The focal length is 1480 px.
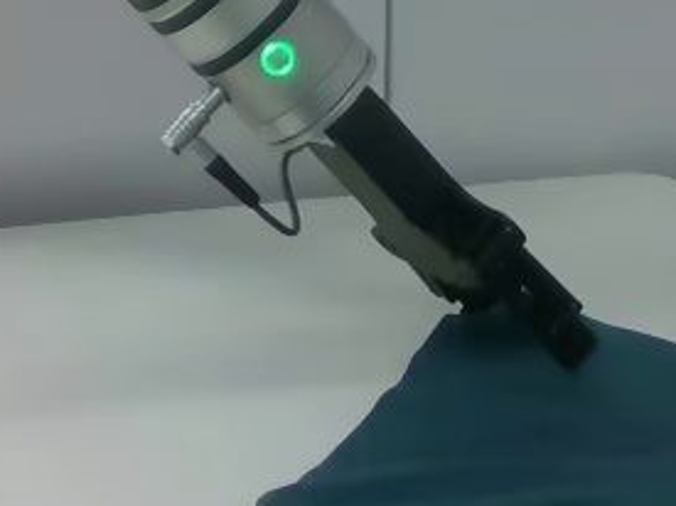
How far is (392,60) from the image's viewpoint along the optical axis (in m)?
0.886

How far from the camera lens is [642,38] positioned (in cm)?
92.0

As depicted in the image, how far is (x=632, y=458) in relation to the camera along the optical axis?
56.6cm

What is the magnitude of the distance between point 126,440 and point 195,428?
0.093ft

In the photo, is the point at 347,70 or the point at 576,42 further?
the point at 576,42

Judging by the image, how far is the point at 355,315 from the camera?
2.357ft

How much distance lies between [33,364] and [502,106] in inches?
14.62

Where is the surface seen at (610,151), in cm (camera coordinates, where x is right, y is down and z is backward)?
(17.4, -6.5, -94.6)

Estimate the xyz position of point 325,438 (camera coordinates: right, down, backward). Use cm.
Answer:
(-0.5, 7.5, -60.2)

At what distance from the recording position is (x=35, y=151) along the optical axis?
2.807ft

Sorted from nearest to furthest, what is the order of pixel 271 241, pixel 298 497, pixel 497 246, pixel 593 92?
1. pixel 298 497
2. pixel 497 246
3. pixel 271 241
4. pixel 593 92

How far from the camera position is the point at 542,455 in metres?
0.570

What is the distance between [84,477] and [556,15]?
1.517 feet

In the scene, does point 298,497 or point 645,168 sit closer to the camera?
point 298,497

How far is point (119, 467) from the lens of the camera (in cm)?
57.9

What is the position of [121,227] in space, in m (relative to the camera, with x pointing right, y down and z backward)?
(-0.122, -0.015, -0.842)

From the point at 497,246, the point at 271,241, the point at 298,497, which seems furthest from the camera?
the point at 271,241

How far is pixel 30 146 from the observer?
853 millimetres

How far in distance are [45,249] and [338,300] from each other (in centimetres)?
17.5

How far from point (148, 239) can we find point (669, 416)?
0.331 metres

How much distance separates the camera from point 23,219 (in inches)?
34.25

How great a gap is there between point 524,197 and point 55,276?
0.940ft

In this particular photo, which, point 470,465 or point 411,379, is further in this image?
point 411,379
